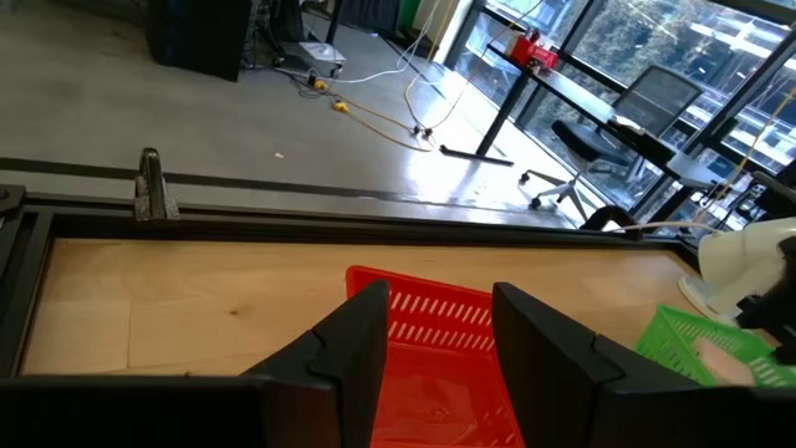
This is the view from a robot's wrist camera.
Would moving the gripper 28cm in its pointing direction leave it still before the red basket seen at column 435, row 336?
no
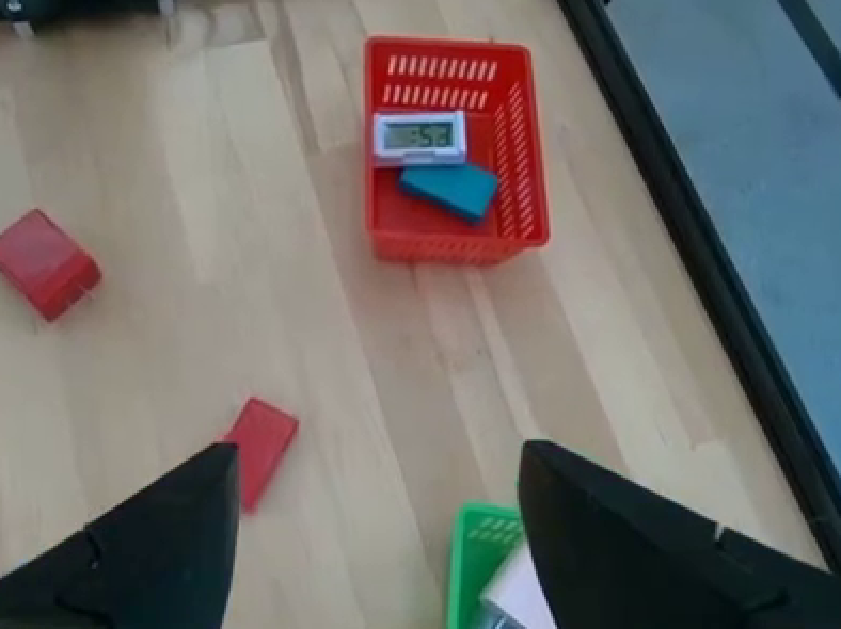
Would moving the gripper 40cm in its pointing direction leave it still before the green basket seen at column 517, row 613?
no
